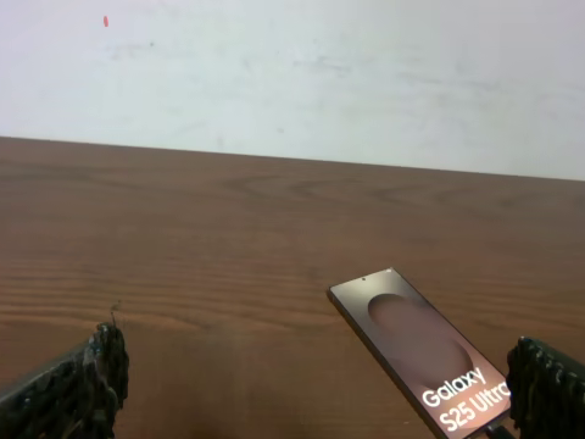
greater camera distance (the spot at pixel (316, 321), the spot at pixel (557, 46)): The spot at pixel (557, 46)
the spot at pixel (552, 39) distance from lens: 21.5 inches
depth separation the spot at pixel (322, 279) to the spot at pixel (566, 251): 3.2 inches
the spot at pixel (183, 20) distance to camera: 20.5 inches
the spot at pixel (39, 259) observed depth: 14.7 inches
